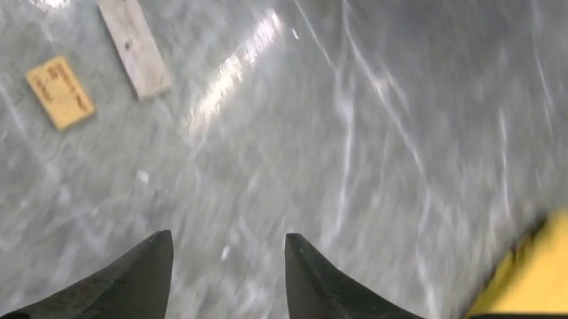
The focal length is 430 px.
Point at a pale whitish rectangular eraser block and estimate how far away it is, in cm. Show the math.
Location: (122, 14)
Opposite edges: (117, 51), (151, 37)
Apparent span = √((151 - 117)² + (51 - 37)²) = 37 px
Physical span ≈ 2.0 cm
Distance = focal length × physical span / apparent span = 430 × 2.0 / 37 = 23.2 cm
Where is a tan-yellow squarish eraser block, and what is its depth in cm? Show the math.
Location: (57, 88)
Opposite edges: (43, 64), (77, 121)
Apparent span = √((77 - 43)² + (121 - 64)²) = 66 px
Physical span ≈ 3.2 cm
Distance = focal length × physical span / apparent span = 430 × 3.2 / 66 = 20.8 cm
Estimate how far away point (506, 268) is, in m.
0.329
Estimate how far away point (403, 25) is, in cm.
28.2
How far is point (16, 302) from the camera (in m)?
0.243
